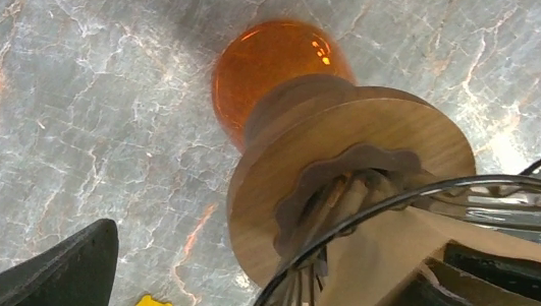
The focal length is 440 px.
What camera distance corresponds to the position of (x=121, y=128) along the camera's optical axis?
0.287m

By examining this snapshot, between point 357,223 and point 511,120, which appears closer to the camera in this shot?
point 357,223

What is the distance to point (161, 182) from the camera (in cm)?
31.4

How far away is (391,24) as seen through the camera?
291 mm

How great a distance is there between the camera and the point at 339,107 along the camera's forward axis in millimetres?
153

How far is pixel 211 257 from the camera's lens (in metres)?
0.359

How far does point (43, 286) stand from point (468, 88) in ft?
1.028

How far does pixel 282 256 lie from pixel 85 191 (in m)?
0.191

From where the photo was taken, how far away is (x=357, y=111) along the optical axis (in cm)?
15.5

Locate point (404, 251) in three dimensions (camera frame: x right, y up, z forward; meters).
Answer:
(0.032, -0.024, 0.109)

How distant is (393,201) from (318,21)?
0.586 feet

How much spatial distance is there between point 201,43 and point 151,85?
42 mm

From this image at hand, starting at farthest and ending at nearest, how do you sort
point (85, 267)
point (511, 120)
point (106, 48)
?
1. point (511, 120)
2. point (106, 48)
3. point (85, 267)

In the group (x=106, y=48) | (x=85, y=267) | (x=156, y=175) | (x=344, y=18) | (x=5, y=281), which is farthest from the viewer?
(x=156, y=175)

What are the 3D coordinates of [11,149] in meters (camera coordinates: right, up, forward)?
(-0.172, 0.002, 0.278)

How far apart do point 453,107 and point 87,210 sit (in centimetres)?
27.9

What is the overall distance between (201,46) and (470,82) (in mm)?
192

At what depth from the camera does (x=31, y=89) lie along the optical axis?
0.262m

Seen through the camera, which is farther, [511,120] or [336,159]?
[511,120]

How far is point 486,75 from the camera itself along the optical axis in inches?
12.78

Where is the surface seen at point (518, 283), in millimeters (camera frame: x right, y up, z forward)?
(53, -28, 97)

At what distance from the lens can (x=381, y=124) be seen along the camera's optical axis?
0.521 feet

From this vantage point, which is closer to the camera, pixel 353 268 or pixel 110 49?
pixel 353 268
